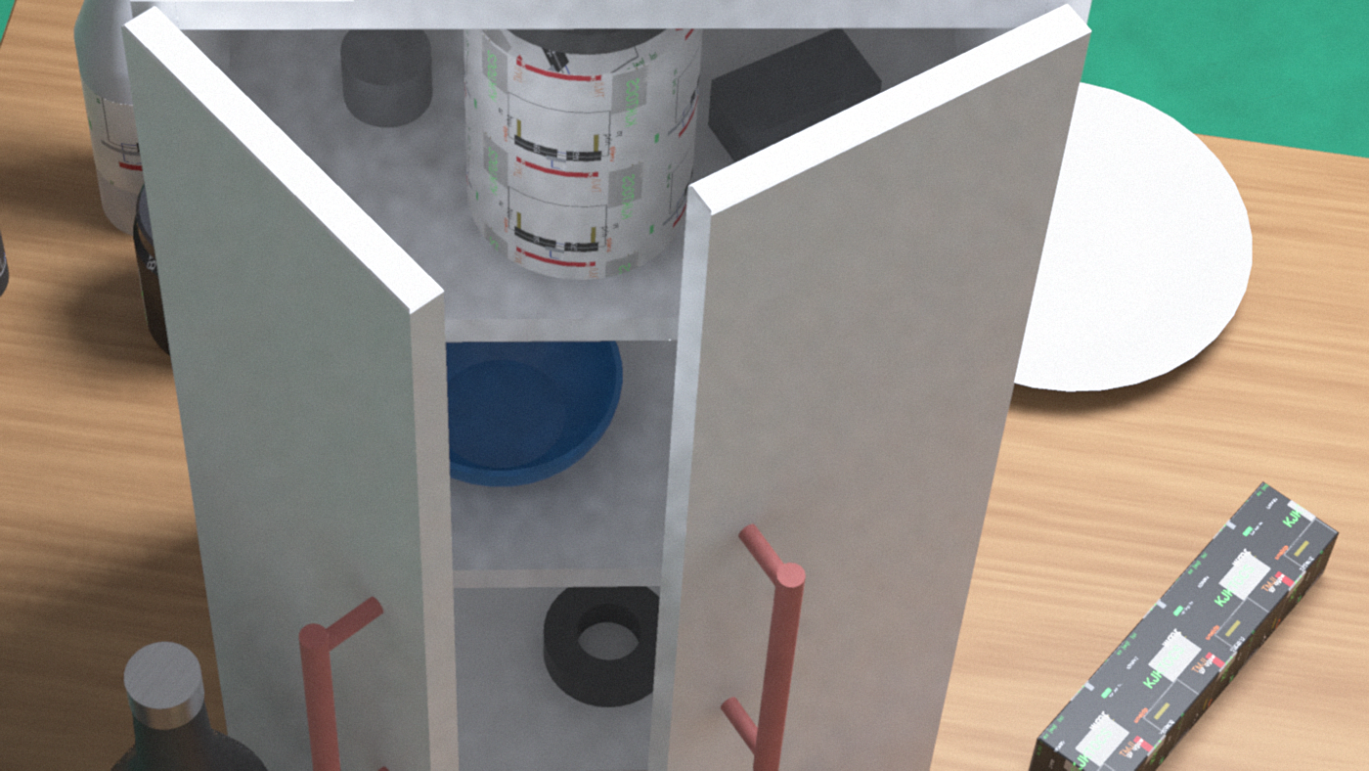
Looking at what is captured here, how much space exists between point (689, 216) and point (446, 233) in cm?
23.0

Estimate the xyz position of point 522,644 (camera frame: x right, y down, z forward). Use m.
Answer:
(-0.080, 0.128, 1.656)

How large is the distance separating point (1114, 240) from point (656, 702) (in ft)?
1.775

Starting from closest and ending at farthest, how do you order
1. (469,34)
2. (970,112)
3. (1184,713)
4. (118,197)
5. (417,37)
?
(970,112) < (469,34) < (417,37) < (1184,713) < (118,197)

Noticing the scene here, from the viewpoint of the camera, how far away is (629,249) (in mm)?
1300

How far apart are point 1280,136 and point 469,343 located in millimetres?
1295

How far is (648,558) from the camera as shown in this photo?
1.466 m

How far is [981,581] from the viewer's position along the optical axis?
1.705 meters

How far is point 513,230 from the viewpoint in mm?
1294

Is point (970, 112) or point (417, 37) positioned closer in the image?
point (970, 112)

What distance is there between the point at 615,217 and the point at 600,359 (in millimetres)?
225

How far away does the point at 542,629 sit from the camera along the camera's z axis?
5.451ft

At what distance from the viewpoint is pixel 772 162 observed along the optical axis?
111.2 centimetres

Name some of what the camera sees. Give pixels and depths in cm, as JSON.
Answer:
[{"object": "block", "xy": [789, 93], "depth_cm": 133.5}, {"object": "cylinder", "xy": [386, 75], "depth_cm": 133.4}]

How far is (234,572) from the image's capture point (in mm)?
1395

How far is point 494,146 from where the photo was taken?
1261 millimetres

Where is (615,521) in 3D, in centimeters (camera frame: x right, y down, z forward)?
(-3.0, 6.0, 147.6)

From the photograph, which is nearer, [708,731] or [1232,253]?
[708,731]
